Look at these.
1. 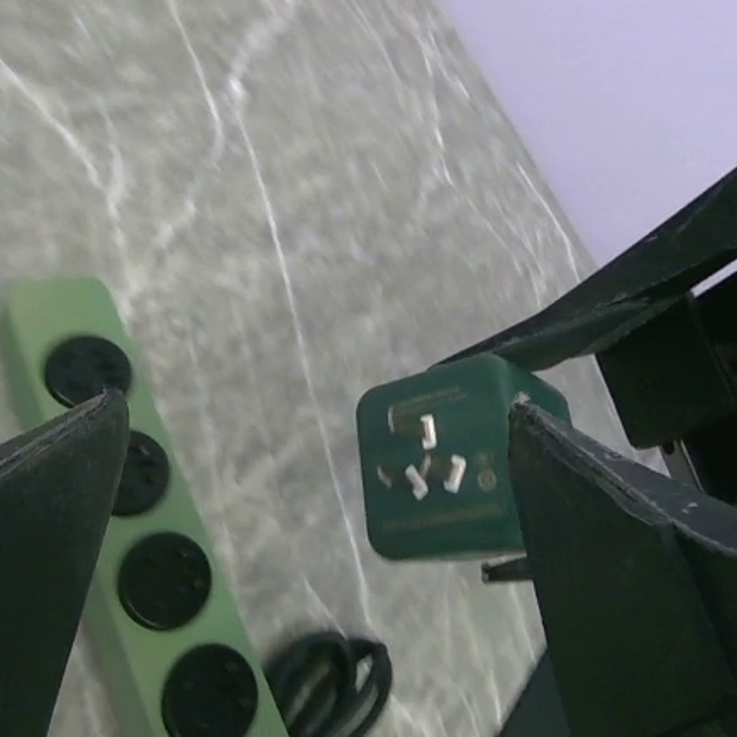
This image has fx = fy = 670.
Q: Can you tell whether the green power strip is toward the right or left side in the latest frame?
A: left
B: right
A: A: left
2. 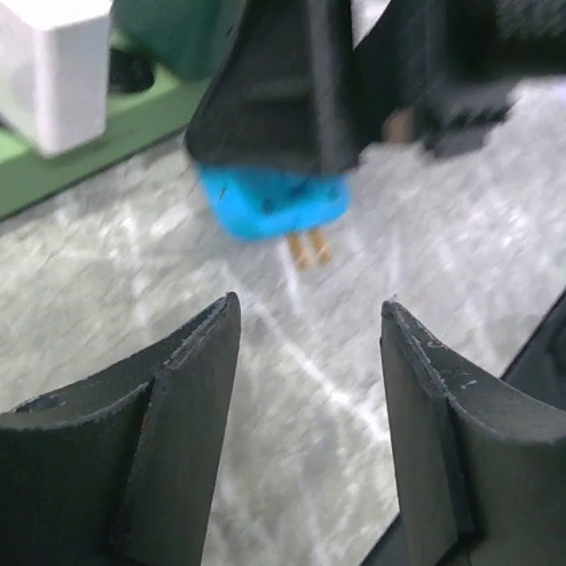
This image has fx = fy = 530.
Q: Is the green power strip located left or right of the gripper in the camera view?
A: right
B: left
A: B: left
